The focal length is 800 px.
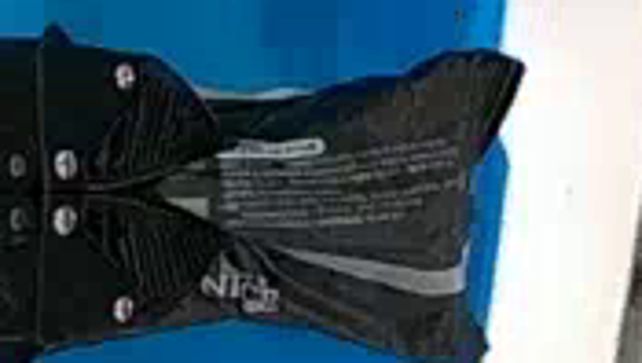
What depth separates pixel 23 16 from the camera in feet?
0.862

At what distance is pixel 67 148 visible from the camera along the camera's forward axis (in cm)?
15.4

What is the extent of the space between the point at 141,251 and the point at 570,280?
319 mm

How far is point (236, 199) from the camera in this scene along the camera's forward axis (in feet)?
0.567

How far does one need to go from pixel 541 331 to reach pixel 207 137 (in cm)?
30.9

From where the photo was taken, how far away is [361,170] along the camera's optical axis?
0.559ft

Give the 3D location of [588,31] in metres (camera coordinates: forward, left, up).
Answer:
(0.383, -0.134, 0.076)

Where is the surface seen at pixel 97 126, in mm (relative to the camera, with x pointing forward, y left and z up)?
(157, 40, 10)

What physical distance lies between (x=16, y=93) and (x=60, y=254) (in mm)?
30

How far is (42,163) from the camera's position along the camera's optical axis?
0.494 feet

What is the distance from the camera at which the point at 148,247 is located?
0.167m

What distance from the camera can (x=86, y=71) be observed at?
0.509ft

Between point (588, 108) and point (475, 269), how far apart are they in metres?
0.154

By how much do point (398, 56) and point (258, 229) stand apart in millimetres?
142

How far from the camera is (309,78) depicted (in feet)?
1.037

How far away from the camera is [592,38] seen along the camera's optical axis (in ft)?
1.265

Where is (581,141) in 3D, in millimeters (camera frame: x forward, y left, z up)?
(403, -137, 21)
